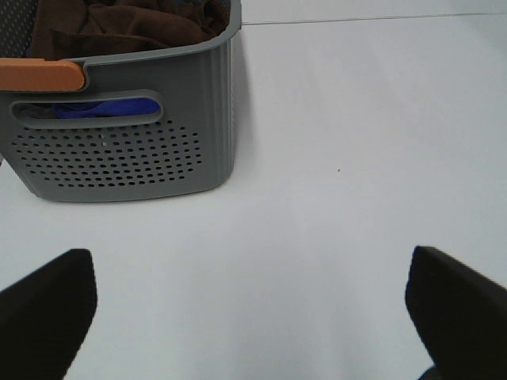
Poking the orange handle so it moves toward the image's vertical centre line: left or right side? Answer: left
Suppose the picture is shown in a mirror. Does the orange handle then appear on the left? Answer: no
